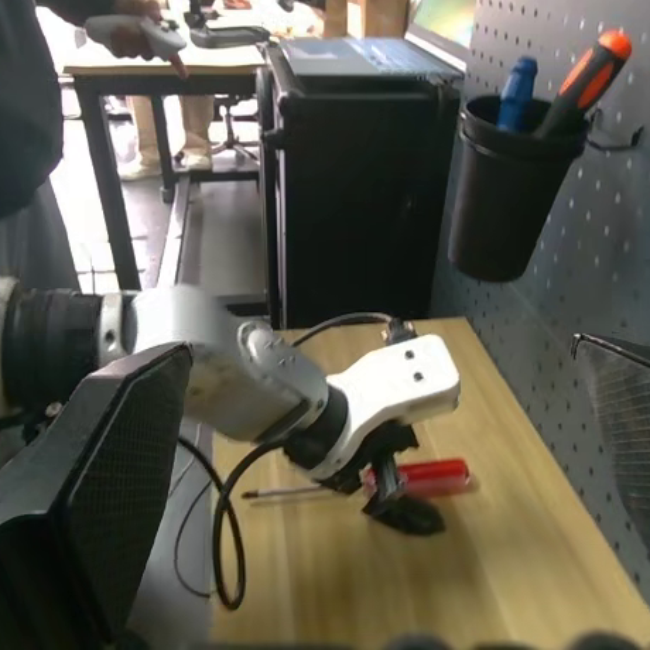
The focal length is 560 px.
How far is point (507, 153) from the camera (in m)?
0.36
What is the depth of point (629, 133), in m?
0.36
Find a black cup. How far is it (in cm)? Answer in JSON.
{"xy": [512, 173], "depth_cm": 36.9}
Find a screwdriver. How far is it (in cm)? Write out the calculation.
Position in the image: (589, 78)
Opposite edges: (568, 77), (598, 99)
Size in the image = √((598 - 568)² + (99 - 77)²) = 37 px
True size ≈ 2.3 cm
Distance from the camera = focal length · true size / size in the image = 560 · 2.3 / 37 = 34.8 cm
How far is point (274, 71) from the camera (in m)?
0.88
